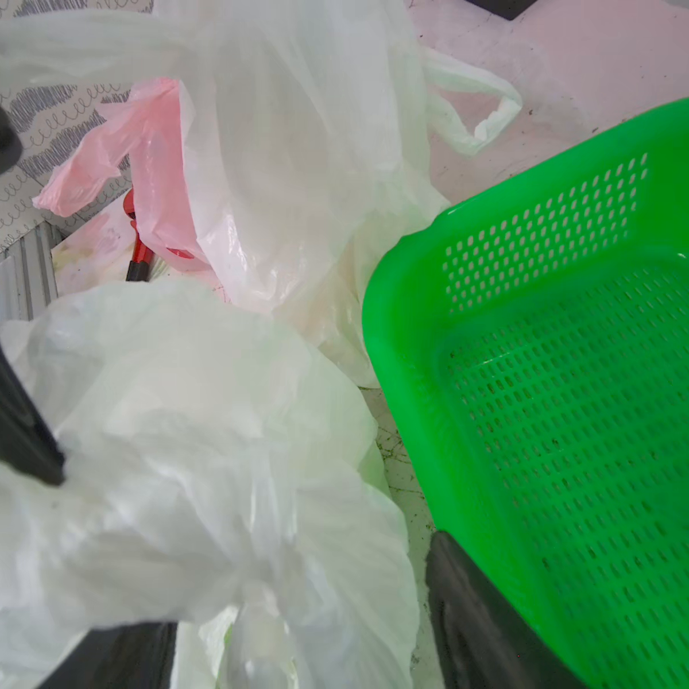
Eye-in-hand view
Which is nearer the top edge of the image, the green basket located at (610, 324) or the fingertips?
The green basket located at (610, 324) is nearer the top of the image than the fingertips.
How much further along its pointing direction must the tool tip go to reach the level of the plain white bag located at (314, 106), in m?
0.143m forward.
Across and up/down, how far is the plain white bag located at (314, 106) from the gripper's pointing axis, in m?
You'd move 0.005m right and 0.097m up.
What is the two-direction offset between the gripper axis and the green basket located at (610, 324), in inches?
Move the gripper 8.6in right and 1.1in down.
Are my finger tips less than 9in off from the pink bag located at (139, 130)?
No.
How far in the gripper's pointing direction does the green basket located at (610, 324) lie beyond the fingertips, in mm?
Close to 190mm.
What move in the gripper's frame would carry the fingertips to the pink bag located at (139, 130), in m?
Go 0.124m left, 0.088m up and 0.262m forward.
